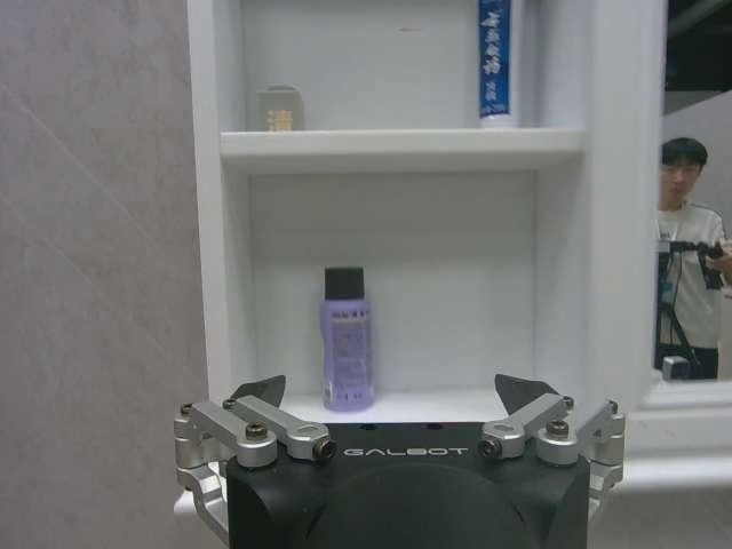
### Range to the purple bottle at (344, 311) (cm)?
Estimated at 35.2 centimetres.

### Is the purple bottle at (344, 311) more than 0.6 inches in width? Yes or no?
Yes

